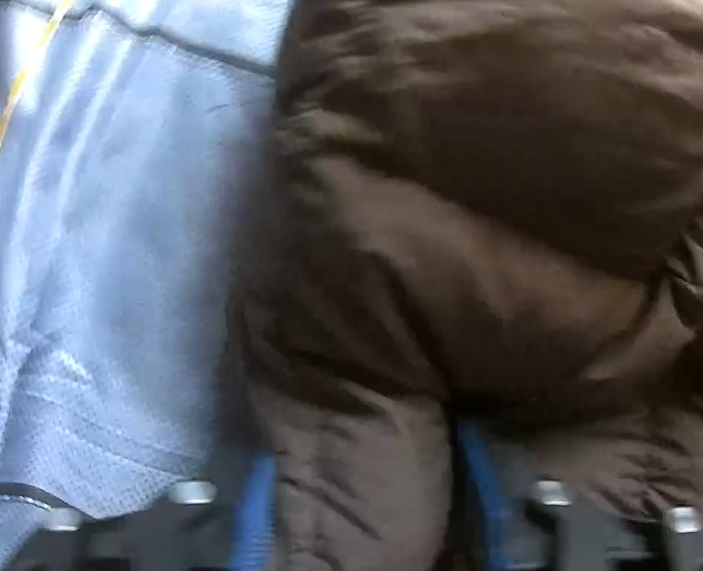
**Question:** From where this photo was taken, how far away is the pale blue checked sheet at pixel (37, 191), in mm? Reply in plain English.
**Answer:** The distance from the camera to the pale blue checked sheet at pixel (37, 191) is 113 millimeters.

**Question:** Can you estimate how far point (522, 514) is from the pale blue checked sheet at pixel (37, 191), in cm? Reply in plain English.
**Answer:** In the real scene, the pale blue checked sheet at pixel (37, 191) and point (522, 514) are separated by 15.0 centimeters, point to point.

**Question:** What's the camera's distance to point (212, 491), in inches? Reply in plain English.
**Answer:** Point (212, 491) lies at roughly 2.9 inches from the camera.

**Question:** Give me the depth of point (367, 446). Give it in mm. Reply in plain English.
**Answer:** Relative to the camera, point (367, 446) sits at a depth of 85 millimeters.

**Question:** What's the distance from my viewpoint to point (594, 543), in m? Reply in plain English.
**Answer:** In this image, the depth of point (594, 543) is roughly 0.057 meters.

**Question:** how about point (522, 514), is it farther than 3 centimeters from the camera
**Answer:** Yes.

